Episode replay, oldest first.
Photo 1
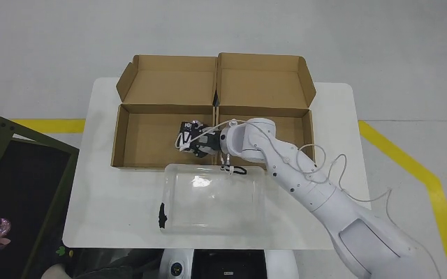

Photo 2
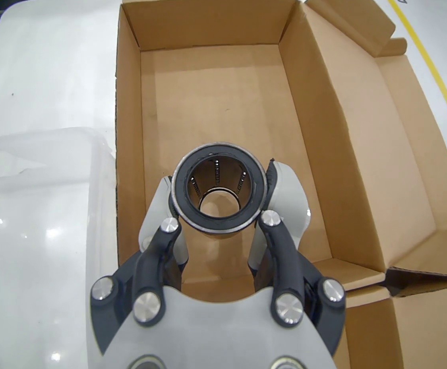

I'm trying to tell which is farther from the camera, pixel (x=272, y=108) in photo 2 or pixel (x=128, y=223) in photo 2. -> pixel (x=272, y=108) in photo 2
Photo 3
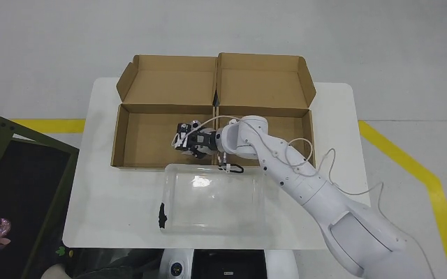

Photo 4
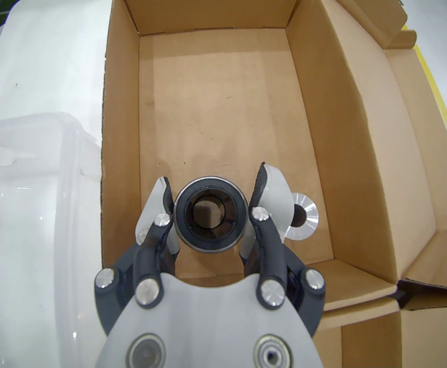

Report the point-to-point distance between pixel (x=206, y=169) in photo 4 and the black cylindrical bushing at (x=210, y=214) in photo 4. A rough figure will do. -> approx. 5 centimetres
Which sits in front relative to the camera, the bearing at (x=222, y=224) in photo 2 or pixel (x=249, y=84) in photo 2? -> the bearing at (x=222, y=224) in photo 2
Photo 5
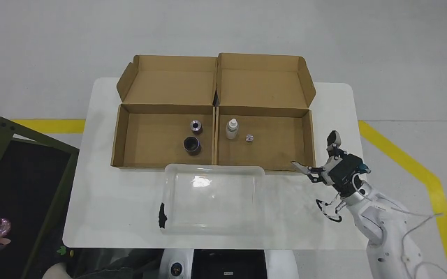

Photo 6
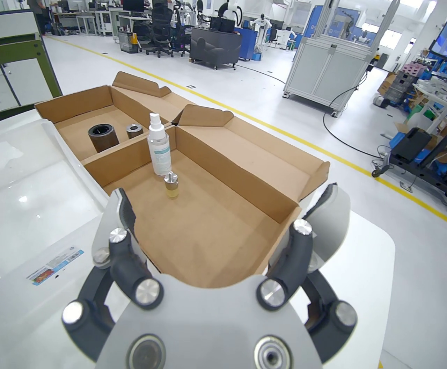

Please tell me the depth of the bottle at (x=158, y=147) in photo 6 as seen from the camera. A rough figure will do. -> approx. 32 centimetres
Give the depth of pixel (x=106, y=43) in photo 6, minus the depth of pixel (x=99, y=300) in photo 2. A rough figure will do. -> 398 centimetres
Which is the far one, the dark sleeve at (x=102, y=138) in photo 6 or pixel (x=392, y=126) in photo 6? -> pixel (x=392, y=126) in photo 6
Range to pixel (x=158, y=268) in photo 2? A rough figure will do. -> approx. 7 centimetres
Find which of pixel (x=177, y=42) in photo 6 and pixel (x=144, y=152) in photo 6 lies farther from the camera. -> pixel (x=177, y=42) in photo 6
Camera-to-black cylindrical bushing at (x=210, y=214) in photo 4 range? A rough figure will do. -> approx. 18 centimetres
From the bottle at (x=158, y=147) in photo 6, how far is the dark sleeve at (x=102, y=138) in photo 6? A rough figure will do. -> approx. 14 centimetres
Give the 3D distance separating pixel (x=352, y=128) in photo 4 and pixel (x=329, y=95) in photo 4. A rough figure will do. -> approx. 5 centimetres
